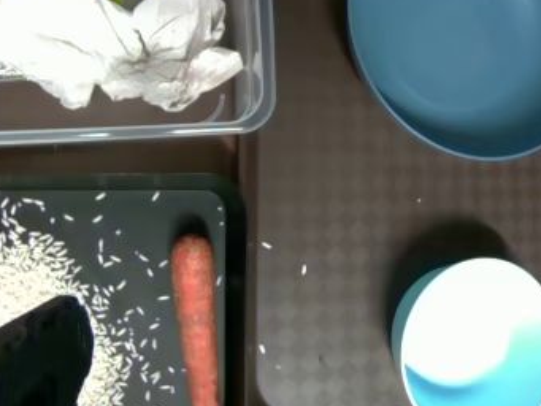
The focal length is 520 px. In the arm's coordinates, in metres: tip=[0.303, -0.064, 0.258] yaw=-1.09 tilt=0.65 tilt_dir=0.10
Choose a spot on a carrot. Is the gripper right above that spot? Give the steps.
Carrot: at (189, 254)
Going straight down, the gripper lands at: (211, 242)
Offset right in the image ≈ -0.014 m
Offset up in the image ≈ -0.006 m
Image right, in the arm's axes = (cos(yaw), sin(yaw)) = (cos(-1.09), sin(-1.09)) = (0.462, -0.887)
Image up, in the arm's axes = (-sin(yaw), cos(yaw)) = (0.887, 0.462)
Move = offset right * image right + offset up * image up = -0.014 * (0.462, -0.887) + (-0.006) * (0.887, 0.462) = (-0.012, 0.010) m
Target = tip + move = (0.303, -0.064) + (-0.012, 0.010) = (0.291, -0.054) m
Distance to move = sqrt((-0.012)^2 + 0.010^2) = 0.016 m
Lined up (within 0.02 m)? 0.016 < 0.02, so yes
